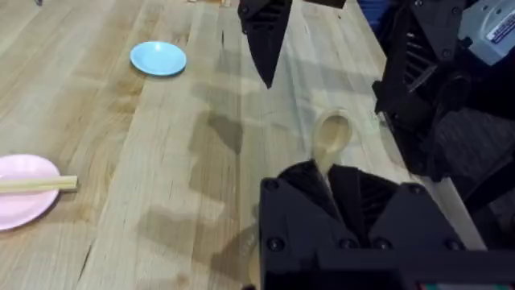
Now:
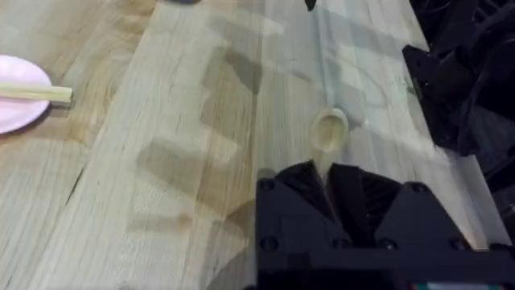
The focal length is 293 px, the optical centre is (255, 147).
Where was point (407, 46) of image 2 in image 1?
[376, 82]
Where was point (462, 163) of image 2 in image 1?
[437, 188]
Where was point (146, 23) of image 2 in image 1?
[136, 102]
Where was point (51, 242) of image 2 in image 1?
out of view
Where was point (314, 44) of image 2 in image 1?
[288, 95]
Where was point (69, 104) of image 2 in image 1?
[75, 189]
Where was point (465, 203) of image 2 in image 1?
hidden
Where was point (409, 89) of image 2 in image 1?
[382, 122]
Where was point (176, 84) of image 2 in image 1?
[167, 153]
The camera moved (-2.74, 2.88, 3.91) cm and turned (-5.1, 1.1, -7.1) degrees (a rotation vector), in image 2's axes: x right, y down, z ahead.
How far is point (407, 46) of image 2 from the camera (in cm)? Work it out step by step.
Same point in image 1: (376, 82)
Lens distortion: small
Corrected for the turn = (376, 82) rotated by (5.1, -1.1, 7.1) degrees = (381, 70)
Parallax in x = 381 − 407 = -26 px
Pixels from centre = 381 − 255 = 126 px
Depth = (focal length × move right − pixels from centre × move ahead) / parallax = (293 × (-2.74) − 126 × 3.91) / (-26) = (-802.82 − 492.66) / (-26) = -1295.48 / (-26) = 49.8 cm
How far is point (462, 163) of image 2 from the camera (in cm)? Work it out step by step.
Same point in image 1: (437, 188)
Lens distortion: small
Corrected for the turn = (437, 188) rotated by (5.1, -1.1, 7.1) degrees = (423, 183)
Parallax in x = 423 − 462 = -39 px
Pixels from centre = 423 − 255 = 168 px
Depth = (focal length × move right − pixels from centre × move ahead) / parallax = (293 × (-2.74) − 168 × 3.91) / (-39) = (-802.82 − 656.88) / (-39) = -1459.7 / (-39) = 37.4 cm
